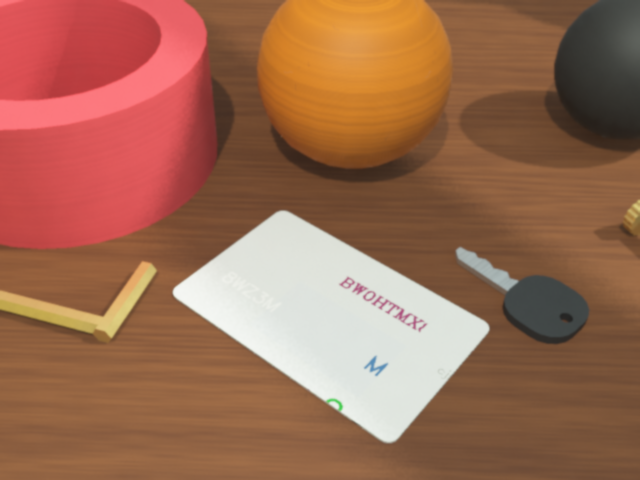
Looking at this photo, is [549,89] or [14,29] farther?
[549,89]

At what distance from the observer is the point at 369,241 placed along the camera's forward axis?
0.252 metres

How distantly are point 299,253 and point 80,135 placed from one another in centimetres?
7.9

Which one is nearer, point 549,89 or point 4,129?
point 4,129

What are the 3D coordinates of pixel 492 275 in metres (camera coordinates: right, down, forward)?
(0.056, 0.011, 0.237)

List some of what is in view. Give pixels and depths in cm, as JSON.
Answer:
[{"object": "key", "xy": [533, 301], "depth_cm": 22.8}]

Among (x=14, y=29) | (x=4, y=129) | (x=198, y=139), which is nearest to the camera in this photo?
(x=4, y=129)

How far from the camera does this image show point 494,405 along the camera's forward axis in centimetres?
20.3

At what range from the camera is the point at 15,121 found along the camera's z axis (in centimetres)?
21.8

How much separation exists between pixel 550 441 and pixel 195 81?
15.8 centimetres

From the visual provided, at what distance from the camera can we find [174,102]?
0.238 meters

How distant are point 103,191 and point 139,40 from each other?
7.9cm

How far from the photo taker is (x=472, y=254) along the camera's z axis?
9.59 inches

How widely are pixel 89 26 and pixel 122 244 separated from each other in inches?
3.89

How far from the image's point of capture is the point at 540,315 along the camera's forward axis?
0.223 meters

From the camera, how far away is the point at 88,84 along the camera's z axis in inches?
12.12

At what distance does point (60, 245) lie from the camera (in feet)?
0.808

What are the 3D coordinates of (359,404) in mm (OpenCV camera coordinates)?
(11, 45, 202)
